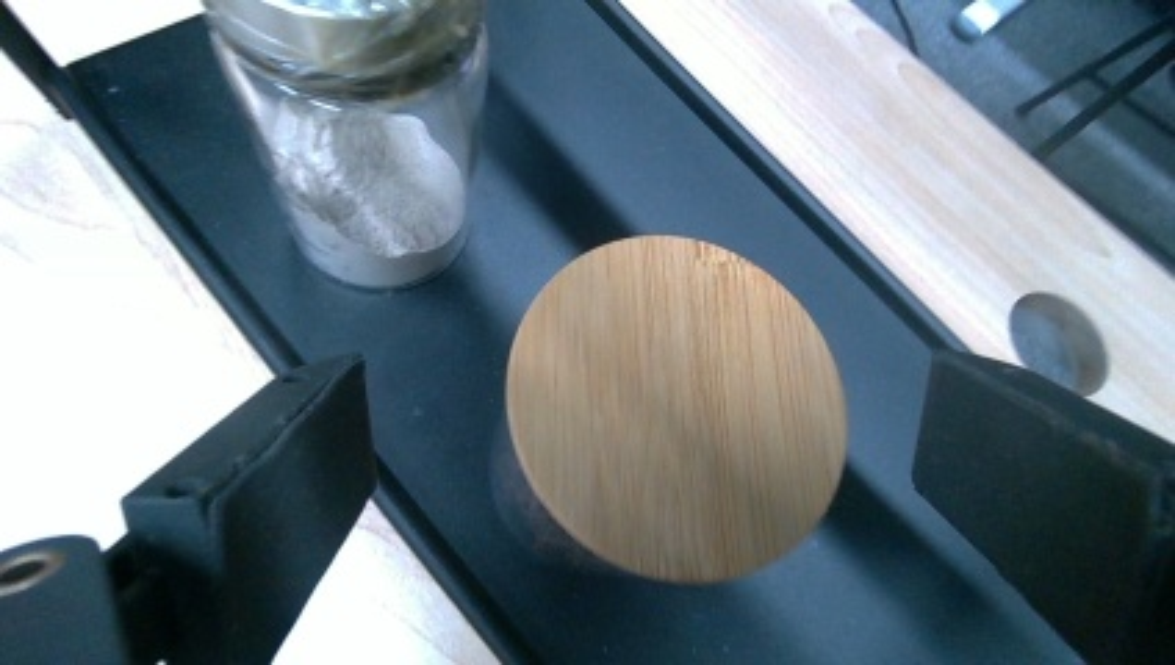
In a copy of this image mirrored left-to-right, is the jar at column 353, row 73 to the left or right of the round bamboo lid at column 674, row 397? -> Right.
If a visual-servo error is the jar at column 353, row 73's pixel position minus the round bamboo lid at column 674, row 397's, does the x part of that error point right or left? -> Left.
